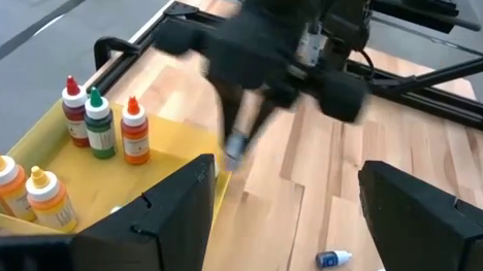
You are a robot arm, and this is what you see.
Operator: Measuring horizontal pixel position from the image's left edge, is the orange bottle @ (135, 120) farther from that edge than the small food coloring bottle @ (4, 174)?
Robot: yes
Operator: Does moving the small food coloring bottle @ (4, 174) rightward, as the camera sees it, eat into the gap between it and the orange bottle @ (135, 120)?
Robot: yes
